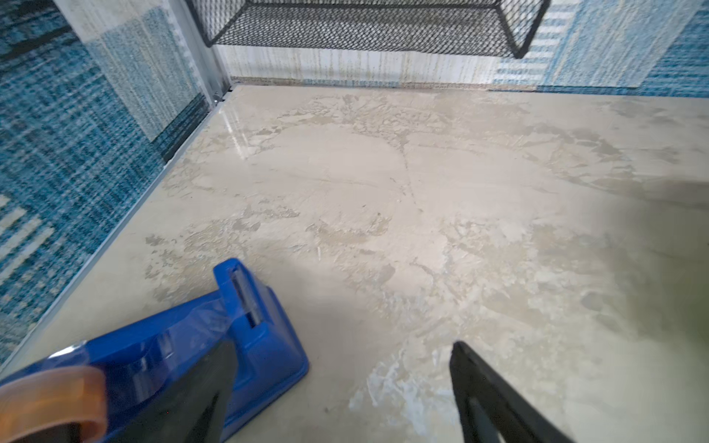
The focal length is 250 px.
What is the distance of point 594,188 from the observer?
0.235 meters

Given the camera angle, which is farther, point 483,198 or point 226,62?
point 226,62

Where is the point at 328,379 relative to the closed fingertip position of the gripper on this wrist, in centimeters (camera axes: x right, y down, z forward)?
(-0.7, 4.3, 5.7)

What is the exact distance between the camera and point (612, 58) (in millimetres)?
338

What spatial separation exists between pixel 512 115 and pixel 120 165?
48.1cm

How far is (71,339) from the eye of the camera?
17.1cm

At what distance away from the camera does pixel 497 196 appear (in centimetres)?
23.3

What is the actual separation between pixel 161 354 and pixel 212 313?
0.027 metres

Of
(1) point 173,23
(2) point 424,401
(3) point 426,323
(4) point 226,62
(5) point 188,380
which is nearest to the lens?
(5) point 188,380

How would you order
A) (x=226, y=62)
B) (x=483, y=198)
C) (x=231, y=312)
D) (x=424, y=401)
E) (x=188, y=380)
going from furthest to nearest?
(x=226, y=62) > (x=483, y=198) > (x=424, y=401) > (x=231, y=312) > (x=188, y=380)

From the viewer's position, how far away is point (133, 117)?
0.304 metres

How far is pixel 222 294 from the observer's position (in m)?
0.116

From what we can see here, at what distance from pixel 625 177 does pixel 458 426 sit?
0.276 m

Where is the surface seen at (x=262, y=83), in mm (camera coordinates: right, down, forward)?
(-126, -195, 397)

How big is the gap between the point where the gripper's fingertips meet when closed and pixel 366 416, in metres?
0.073

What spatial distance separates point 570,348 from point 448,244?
0.302 ft

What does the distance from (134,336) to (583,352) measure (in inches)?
9.90

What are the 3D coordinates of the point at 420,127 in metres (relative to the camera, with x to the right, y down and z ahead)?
(0.098, -0.099, 0.305)

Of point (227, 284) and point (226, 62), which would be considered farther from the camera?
point (226, 62)

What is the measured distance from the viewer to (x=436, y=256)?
0.198 m

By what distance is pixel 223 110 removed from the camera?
0.349 meters

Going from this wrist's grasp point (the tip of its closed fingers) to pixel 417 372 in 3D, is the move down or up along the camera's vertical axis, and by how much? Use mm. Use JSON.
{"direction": "down", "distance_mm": 40}

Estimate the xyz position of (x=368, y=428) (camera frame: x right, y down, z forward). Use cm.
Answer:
(1.5, 11.0, 13.6)

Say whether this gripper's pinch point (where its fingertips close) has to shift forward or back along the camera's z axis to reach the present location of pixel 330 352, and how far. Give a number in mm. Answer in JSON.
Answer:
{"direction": "forward", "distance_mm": 66}

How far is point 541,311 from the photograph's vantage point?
170 mm

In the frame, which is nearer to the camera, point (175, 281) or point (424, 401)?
point (424, 401)

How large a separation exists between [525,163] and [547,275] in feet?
0.412
